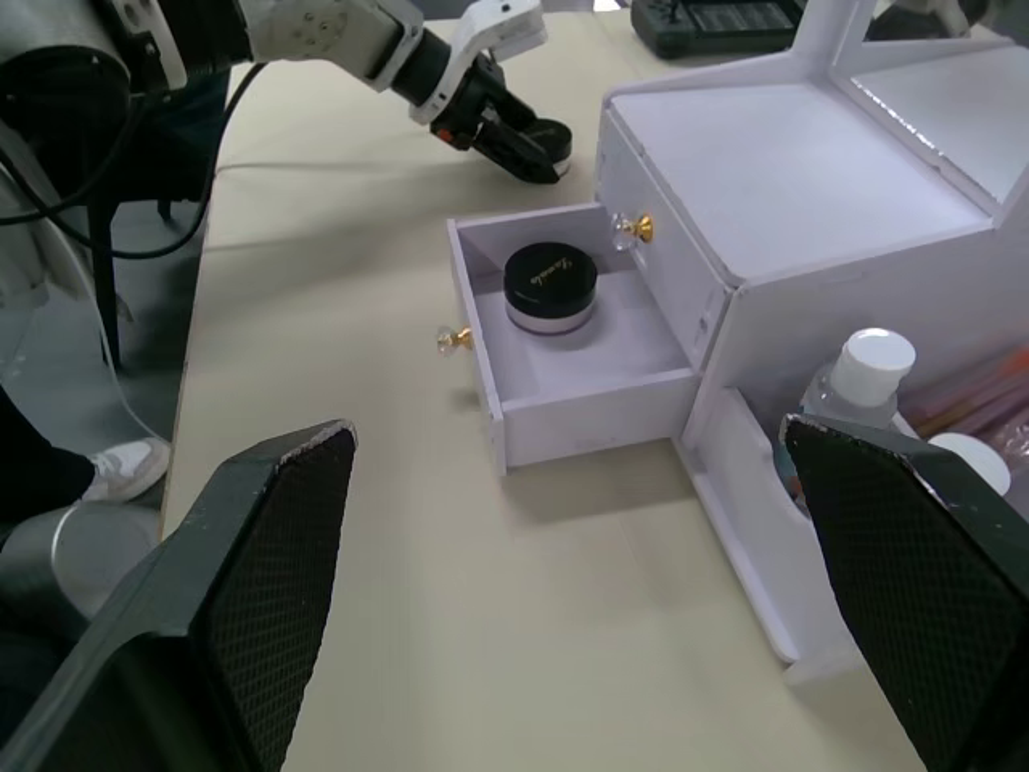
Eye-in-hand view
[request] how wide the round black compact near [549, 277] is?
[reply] 4.8 centimetres wide.
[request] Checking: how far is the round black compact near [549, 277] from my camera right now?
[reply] Close to 34.9 centimetres.
